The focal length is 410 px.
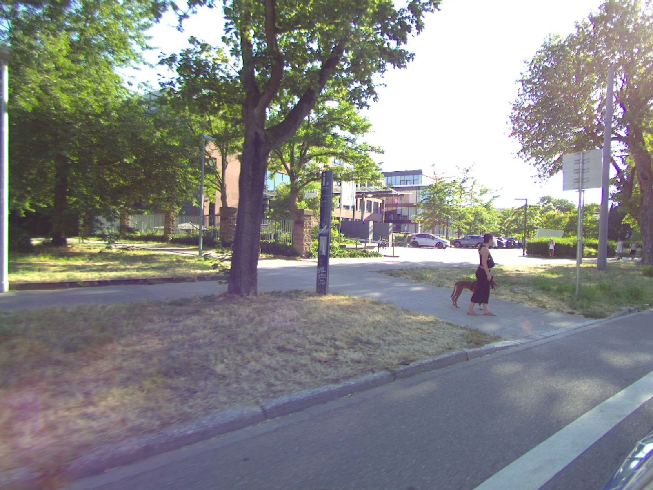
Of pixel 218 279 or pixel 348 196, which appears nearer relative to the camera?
pixel 218 279

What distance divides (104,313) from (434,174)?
156 feet

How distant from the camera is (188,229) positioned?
30716mm

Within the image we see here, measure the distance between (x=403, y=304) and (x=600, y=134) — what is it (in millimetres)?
24894

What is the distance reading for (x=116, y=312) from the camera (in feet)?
20.5

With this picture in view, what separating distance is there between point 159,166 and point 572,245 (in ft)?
104

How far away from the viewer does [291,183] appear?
65.8ft

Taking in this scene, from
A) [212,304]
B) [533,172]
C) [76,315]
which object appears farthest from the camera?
[533,172]

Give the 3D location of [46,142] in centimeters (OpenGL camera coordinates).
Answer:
(-886, 312, -1276)

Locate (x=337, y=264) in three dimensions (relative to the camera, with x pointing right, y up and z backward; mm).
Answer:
(409, -722, -15342)

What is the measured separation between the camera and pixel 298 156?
2135 cm

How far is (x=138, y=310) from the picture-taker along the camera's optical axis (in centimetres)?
637

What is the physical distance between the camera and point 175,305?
678cm

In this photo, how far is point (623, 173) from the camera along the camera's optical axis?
93.7 feet

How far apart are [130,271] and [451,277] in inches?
383

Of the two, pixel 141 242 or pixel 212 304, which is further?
pixel 141 242

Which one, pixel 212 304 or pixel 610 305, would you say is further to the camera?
pixel 610 305

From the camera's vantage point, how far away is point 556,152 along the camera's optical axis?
92.4 feet

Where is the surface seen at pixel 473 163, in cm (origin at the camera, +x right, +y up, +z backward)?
(2121, 1132, -5842)

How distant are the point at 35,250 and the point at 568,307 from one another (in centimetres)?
1702

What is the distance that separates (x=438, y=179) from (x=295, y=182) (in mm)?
33478

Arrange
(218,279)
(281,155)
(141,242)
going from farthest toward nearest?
(141,242)
(281,155)
(218,279)

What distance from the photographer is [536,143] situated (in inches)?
1124
